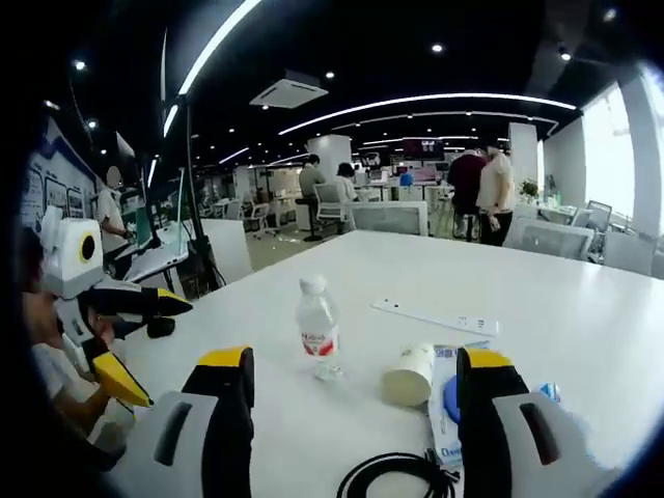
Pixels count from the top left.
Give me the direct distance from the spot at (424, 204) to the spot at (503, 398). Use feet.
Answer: approx. 3.5 ft
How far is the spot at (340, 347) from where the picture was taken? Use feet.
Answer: approx. 1.3 ft
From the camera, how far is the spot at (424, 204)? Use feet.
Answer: approx. 3.4 ft
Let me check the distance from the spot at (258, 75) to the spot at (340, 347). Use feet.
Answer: approx. 11.4 ft
